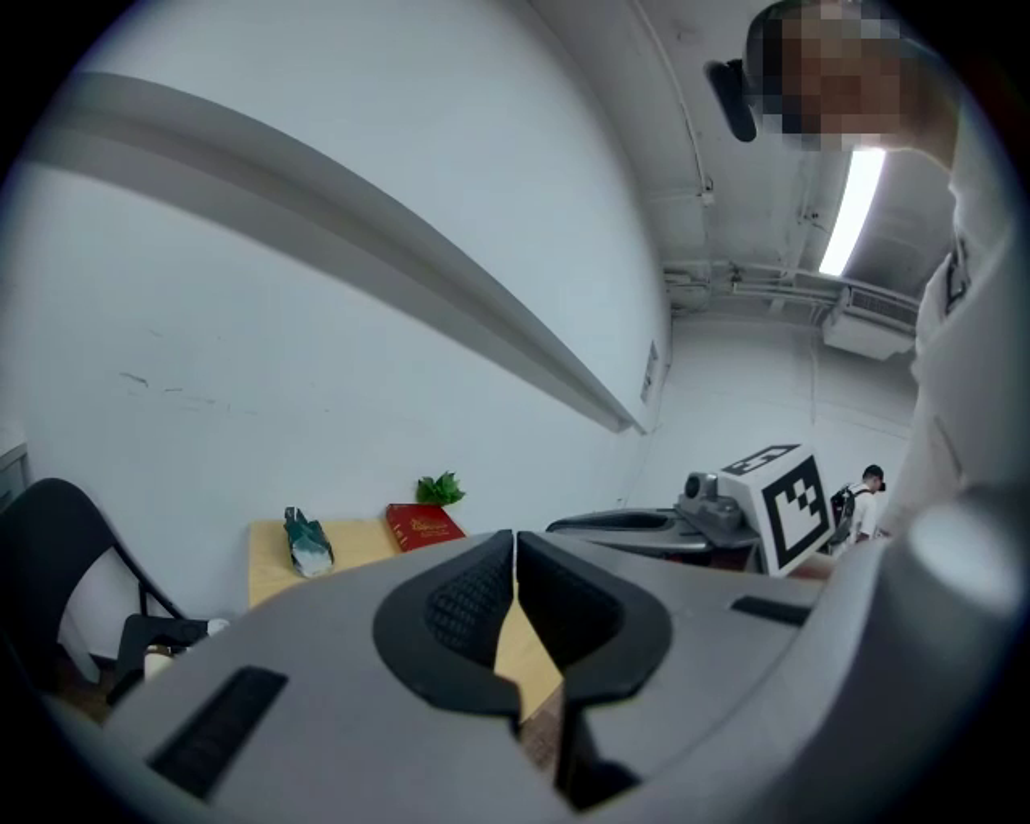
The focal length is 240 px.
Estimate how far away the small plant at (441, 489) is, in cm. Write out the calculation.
Actual size ≈ 14.2 cm
Opposite edges: (417, 495), (458, 486)
Size in pixels = √((458 − 417)² + (495 − 486)²) = 42 px
Depth = focal length × actual size ÷ size in pixels = 240 × 14.2 ÷ 42 = 81.1 cm
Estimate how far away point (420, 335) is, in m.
0.653
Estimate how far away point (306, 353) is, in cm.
44.5
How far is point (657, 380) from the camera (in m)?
2.457
